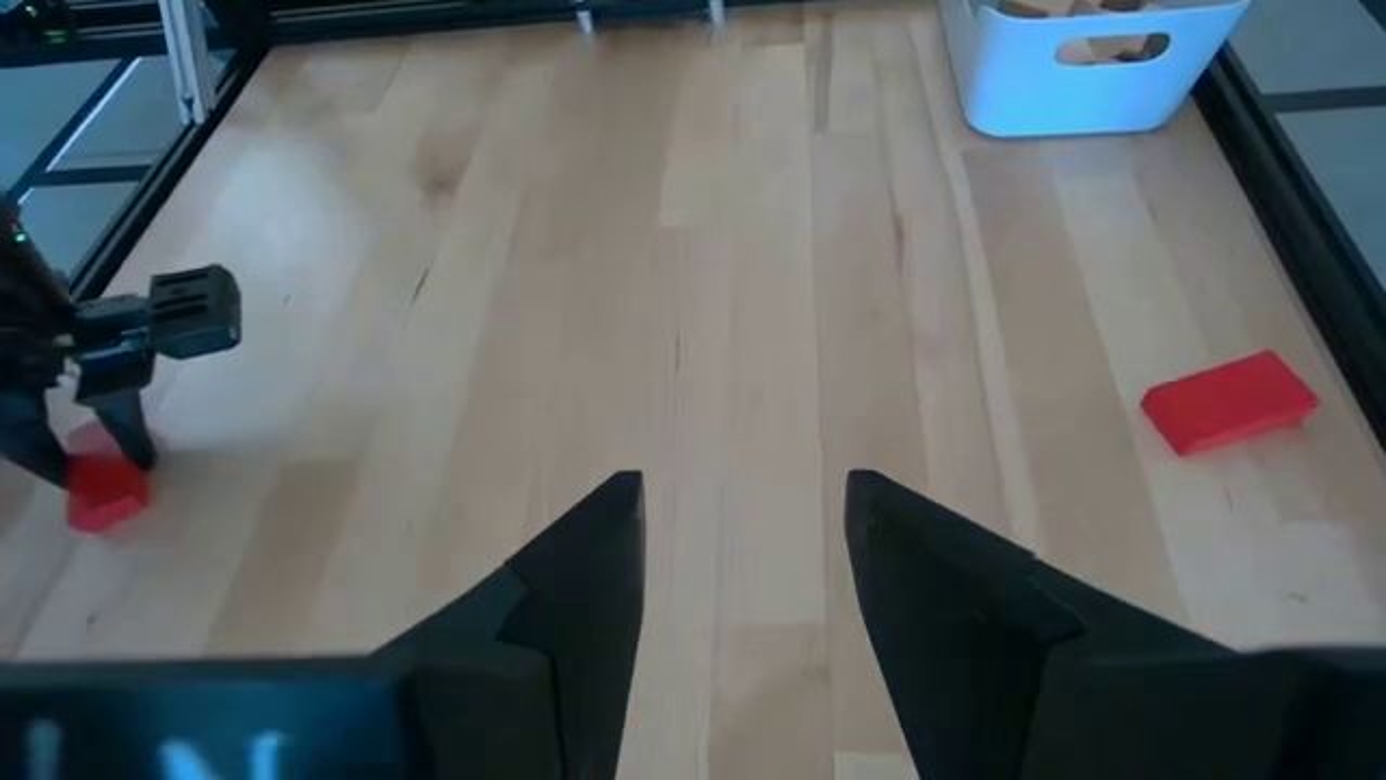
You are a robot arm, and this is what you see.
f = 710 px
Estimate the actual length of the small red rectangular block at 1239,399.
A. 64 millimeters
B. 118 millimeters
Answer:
A
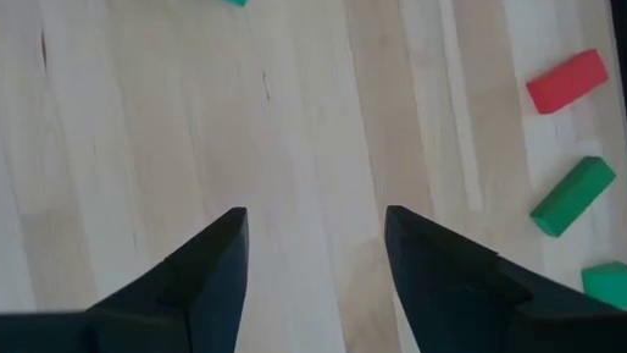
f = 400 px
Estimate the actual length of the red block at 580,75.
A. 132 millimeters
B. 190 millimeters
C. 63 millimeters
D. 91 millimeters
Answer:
C
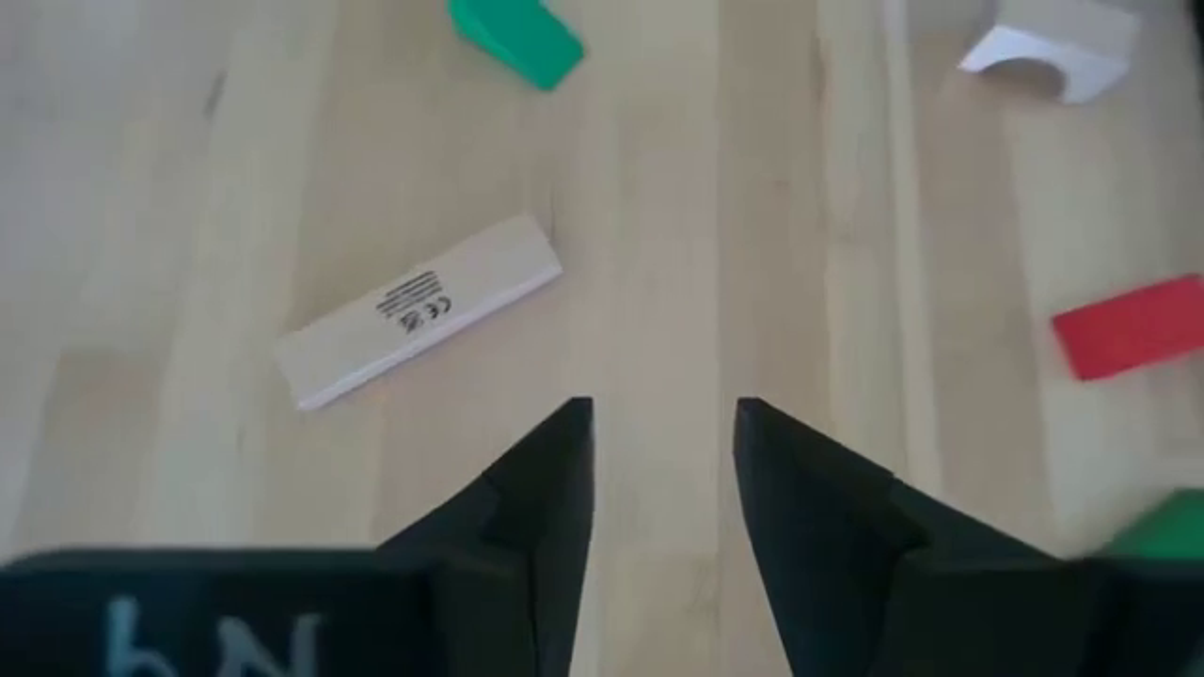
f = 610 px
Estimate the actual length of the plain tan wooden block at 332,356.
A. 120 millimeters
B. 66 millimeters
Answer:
A
